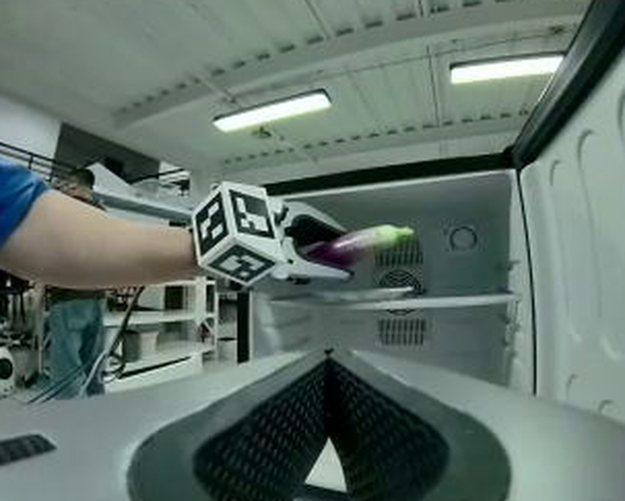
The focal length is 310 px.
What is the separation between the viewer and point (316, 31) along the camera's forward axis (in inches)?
78.80

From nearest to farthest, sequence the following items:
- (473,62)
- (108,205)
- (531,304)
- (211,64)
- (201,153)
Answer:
1. (531,304)
2. (473,62)
3. (211,64)
4. (108,205)
5. (201,153)

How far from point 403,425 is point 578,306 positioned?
0.700 ft

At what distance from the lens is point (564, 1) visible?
133.1 centimetres

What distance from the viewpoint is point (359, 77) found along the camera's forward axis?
8.424ft

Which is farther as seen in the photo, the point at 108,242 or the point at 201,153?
the point at 201,153

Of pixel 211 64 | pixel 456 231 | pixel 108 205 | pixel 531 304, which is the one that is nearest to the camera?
pixel 531 304

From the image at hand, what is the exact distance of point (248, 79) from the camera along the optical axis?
2.39 meters

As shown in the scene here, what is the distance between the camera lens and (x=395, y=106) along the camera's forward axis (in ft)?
10.19

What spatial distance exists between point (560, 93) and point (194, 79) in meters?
3.13

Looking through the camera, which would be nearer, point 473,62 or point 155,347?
point 473,62

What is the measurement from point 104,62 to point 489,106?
4.05m

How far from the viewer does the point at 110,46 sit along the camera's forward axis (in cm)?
199.8

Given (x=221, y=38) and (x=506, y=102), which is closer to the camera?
(x=221, y=38)

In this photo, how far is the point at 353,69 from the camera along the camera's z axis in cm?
243.7

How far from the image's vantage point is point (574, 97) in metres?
0.15

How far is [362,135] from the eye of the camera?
12.645ft

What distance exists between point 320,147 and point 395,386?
4.39 metres

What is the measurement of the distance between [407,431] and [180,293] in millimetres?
4673

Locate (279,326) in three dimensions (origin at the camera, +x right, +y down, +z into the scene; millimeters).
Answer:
(-55, 128, 520)

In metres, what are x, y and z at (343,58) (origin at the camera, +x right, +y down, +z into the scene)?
(0.230, -1.462, 2.081)

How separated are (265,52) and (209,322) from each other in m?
3.43

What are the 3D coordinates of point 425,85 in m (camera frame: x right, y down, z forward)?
(1.124, -1.604, 2.659)
